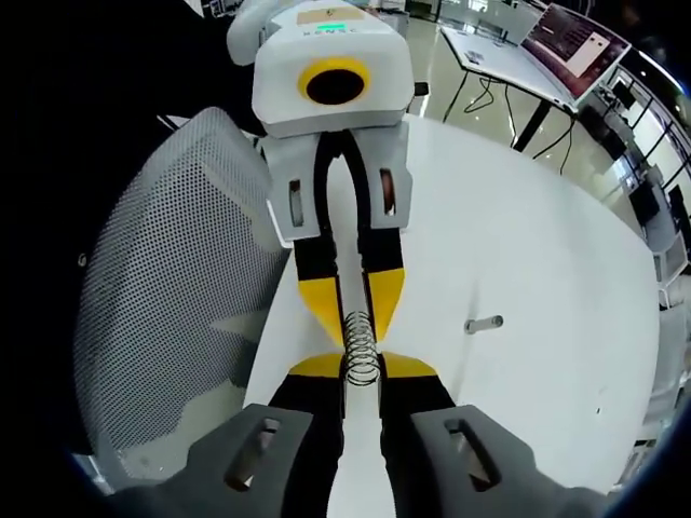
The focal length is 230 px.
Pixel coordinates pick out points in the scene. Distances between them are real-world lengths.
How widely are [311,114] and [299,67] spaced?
0.089ft

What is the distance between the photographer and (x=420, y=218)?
0.908 feet

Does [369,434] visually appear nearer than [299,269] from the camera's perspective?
No

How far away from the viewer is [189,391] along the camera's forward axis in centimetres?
16.1

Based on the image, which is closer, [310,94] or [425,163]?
[310,94]

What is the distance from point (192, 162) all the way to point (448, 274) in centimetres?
28.5

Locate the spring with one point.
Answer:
(361,344)

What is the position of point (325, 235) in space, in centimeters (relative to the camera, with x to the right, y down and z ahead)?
(-1.6, -1.1, 12.3)

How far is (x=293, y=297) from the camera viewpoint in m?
0.241

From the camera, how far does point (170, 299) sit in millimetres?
153

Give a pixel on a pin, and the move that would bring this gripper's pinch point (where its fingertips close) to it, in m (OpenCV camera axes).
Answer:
(484,322), offset (0.121, 0.002, 0.063)

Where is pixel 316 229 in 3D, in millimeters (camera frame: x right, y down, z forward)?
(-20, -14, 119)

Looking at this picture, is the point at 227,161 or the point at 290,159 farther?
the point at 227,161

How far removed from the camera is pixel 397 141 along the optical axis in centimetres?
11.6

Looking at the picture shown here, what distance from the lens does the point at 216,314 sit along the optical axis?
0.659ft

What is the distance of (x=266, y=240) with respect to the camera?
0.816 feet

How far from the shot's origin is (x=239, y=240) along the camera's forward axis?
217 millimetres

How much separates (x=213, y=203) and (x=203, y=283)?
0.251 feet

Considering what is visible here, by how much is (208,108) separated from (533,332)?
43.1 centimetres
